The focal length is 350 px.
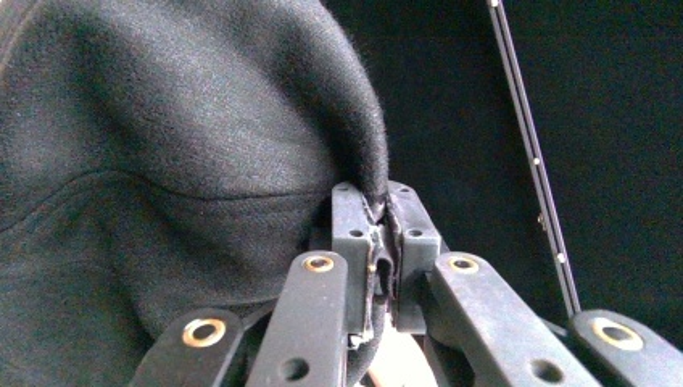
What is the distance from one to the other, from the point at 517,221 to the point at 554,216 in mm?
108

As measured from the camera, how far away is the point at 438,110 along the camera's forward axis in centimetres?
119.7

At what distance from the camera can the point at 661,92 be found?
946mm

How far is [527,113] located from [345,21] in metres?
0.703

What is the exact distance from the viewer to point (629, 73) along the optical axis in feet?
3.175

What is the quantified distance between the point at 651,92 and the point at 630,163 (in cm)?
19.7

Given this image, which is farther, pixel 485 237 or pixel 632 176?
pixel 485 237

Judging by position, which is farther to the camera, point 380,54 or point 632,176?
point 380,54

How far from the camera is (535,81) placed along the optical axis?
106.1 centimetres

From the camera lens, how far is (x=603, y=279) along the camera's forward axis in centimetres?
107.0

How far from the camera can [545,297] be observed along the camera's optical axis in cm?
116.1

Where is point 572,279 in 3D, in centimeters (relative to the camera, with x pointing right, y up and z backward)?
(73.8, -27.5, -111.0)

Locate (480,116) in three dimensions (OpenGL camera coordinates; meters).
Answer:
(0.458, 0.253, -1.148)

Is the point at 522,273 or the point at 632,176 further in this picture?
the point at 522,273

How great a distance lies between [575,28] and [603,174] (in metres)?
0.434

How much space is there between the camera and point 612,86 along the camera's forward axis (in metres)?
0.987

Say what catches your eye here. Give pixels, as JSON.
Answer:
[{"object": "black cloth", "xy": [200, 162]}]

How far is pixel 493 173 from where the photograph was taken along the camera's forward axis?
1162mm
